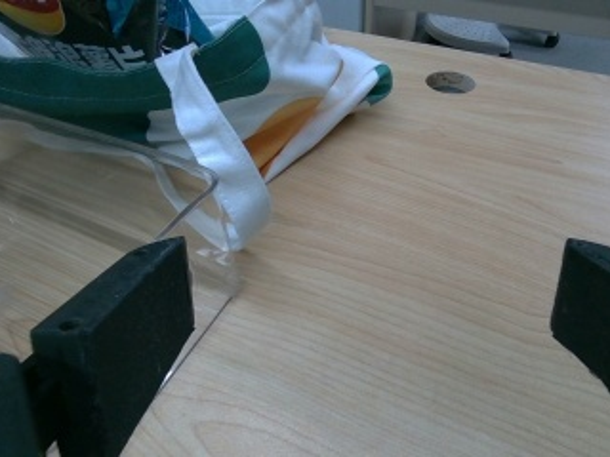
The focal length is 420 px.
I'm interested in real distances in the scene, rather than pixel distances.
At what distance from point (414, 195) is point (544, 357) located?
13.5 centimetres

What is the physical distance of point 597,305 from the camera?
77mm

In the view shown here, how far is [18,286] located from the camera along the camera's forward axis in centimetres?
25.6

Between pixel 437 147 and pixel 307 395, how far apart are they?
8.93 inches

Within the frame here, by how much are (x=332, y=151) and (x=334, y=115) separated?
29mm

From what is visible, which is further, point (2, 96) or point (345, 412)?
point (2, 96)

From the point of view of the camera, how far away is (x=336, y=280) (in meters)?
0.243

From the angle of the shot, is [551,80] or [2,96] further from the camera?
[551,80]

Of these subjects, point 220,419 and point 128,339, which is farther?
point 220,419

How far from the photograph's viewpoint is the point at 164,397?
0.200 m

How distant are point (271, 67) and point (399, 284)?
0.510 ft

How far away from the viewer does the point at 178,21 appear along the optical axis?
251 millimetres

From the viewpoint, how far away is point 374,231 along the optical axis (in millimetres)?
270

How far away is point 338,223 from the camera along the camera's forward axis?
0.907ft

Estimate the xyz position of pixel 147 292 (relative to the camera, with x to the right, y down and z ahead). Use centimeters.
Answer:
(-2.9, 1.2, 7.8)

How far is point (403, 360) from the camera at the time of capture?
0.205 m

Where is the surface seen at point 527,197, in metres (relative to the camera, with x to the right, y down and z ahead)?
(0.159, -0.023, 0.284)

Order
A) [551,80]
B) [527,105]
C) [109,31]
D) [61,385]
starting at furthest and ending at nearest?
[551,80] → [527,105] → [109,31] → [61,385]

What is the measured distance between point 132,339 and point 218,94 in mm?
204

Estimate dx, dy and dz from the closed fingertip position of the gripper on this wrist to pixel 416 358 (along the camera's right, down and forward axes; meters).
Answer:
(0.039, 0.059, 0.093)

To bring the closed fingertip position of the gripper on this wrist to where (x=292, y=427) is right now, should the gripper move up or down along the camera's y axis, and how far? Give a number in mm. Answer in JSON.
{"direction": "down", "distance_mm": 83}

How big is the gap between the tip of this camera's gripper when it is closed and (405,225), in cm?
16.8

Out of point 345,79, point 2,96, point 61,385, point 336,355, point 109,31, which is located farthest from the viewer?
point 345,79

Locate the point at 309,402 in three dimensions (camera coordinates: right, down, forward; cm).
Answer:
(0.3, 8.2, 19.4)

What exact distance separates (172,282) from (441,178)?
0.258 meters

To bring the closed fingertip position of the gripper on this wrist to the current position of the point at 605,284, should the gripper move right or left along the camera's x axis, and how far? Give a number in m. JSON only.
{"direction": "right", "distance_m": 0.041}

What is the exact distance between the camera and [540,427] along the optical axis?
0.177m
